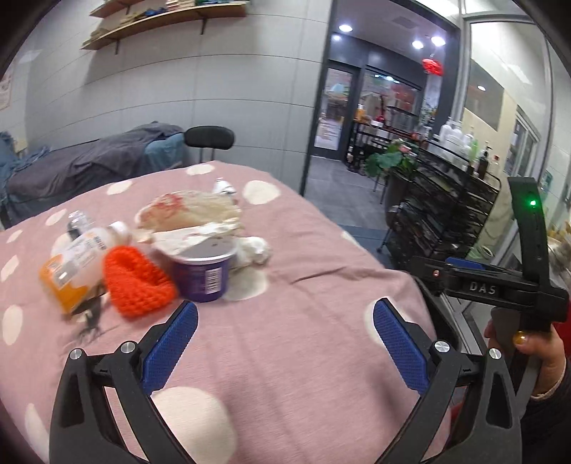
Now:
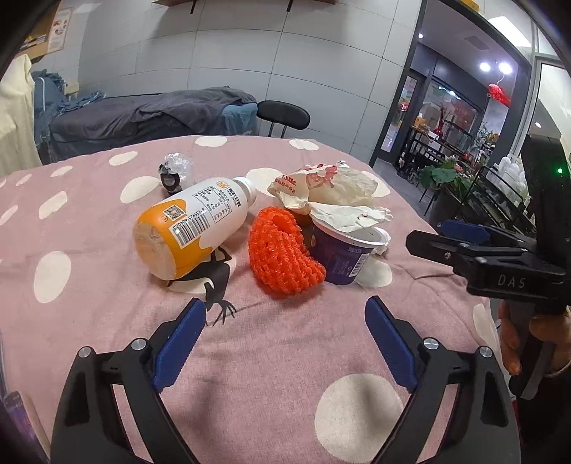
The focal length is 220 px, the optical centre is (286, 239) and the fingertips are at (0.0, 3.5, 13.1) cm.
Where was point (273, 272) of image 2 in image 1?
[113, 300]
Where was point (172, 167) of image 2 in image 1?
[74, 224]
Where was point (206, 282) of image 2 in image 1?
[86, 313]
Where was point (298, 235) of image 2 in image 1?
[144, 264]
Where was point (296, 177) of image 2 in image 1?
[150, 211]
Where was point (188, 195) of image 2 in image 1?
[65, 250]
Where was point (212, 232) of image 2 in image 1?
[82, 275]
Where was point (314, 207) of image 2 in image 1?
[155, 237]
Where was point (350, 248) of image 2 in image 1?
[191, 268]
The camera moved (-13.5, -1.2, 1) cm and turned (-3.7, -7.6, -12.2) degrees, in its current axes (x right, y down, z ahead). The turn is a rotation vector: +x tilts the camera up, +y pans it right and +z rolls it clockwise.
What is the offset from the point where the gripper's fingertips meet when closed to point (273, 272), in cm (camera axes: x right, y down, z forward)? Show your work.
Same point in image 1: (113, 300)
Lens distortion: too large to triangulate
Depth ≈ 16.5 cm
Right of the camera = (x - centre x) × depth / focal length = (273 - 286) × 16.5 / 220 = -1.0 cm
Down from the camera = (y - centre y) × depth / focal length = (272 - 239) × 16.5 / 220 = 2.5 cm
Offset = (right, down, depth) - fingertips = (-1.0, 2.5, 16.5) - (0.0, 3.5, 13.1) = (-1.0, -1.0, 3.4) cm
Between the fingers? no
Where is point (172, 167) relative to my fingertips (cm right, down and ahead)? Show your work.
Same point in image 1: (74, 224)
Lens distortion: too large to triangulate
Depth ≈ 23.6 cm
Right of the camera ≈ -14.2 cm
Down from the camera ≈ -8.9 cm
Offset = (right, down, depth) - fingertips = (-14.2, -8.9, 23.6) - (0.0, 3.5, 13.1) = (-14.2, -12.4, 10.5) cm
Between the fingers? no
